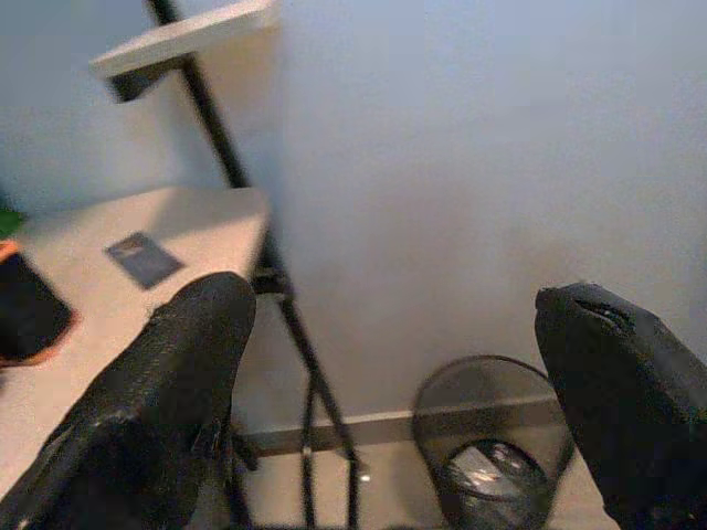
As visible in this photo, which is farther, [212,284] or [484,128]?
[484,128]

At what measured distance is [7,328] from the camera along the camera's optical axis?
353 mm

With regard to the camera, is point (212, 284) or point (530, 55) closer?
point (212, 284)

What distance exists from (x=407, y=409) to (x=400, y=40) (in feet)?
2.194

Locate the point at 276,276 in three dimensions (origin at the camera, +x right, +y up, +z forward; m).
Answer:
(-0.105, -0.016, 0.593)

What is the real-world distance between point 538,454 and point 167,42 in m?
0.854

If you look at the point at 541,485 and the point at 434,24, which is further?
the point at 541,485

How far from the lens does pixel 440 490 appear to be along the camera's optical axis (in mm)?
794

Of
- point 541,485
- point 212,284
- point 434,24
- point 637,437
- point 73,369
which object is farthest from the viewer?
point 541,485

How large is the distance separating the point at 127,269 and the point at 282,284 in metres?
0.198

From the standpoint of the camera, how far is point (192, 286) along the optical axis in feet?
0.291

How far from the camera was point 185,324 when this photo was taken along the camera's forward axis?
0.242 ft

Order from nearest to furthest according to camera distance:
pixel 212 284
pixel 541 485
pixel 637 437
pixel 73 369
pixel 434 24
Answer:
pixel 637 437
pixel 212 284
pixel 73 369
pixel 434 24
pixel 541 485

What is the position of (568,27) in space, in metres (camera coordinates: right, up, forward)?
(0.224, 0.251, 0.472)

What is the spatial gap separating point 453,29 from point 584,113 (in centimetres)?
18.9

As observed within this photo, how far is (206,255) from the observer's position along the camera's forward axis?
45.6cm

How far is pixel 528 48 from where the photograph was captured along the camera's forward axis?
486 mm

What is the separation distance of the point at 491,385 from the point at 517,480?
0.173 metres

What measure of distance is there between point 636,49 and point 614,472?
1.824 ft

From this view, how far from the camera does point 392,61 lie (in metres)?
0.499

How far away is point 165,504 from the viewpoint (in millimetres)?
65

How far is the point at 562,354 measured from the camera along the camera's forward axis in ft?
0.292

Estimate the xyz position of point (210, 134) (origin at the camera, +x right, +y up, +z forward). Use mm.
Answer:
(-167, 149, 513)
